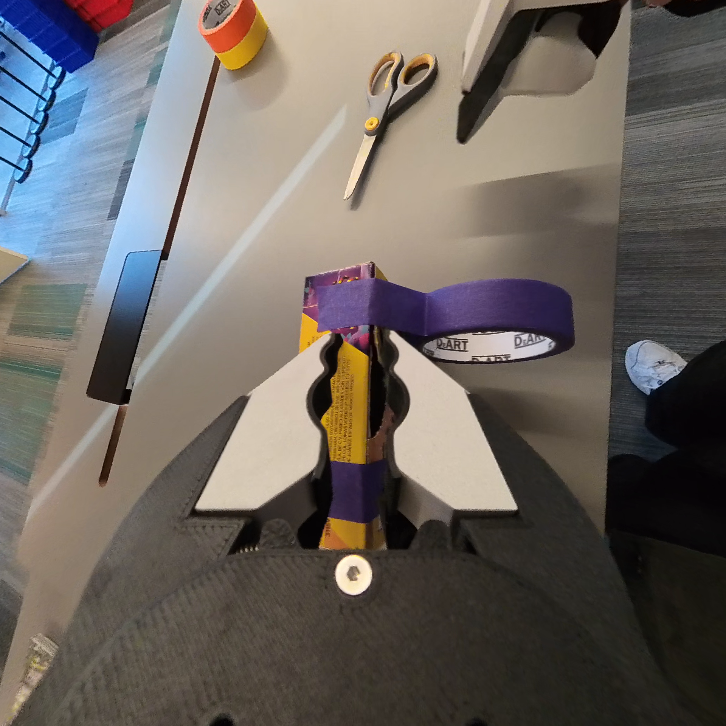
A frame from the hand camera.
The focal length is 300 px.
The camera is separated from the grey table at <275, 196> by 422mm.
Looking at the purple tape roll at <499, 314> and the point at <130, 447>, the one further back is the point at <130, 447>.
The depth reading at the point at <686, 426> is 461mm.
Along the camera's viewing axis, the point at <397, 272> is 329mm out.
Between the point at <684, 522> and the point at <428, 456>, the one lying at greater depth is the point at <684, 522>.
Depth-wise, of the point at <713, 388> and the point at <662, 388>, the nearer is the point at <713, 388>.
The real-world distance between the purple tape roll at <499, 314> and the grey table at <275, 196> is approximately 392mm.
